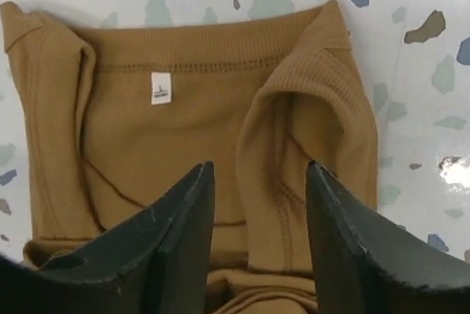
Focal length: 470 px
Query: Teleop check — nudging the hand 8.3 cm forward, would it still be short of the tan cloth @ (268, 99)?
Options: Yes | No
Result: No
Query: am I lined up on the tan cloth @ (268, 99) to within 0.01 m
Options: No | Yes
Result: No
